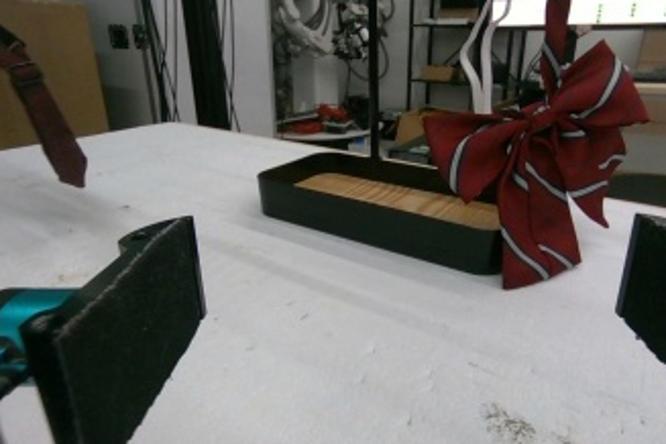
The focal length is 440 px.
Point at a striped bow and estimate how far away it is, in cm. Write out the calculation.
Pixel: (544, 149)
Edges: (451, 184), (632, 82)
Apparent span = √((632 - 451)² + (184 - 82)²) = 208 px
True span ≈ 12.4 cm
Depth = focal length × true span / apparent span = 440 × 12.4 / 208 = 26.2 cm
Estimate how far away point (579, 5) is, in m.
1.486
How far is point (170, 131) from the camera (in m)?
0.644
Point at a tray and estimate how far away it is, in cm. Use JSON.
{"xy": [363, 184], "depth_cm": 38.6}
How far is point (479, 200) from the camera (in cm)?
34.6
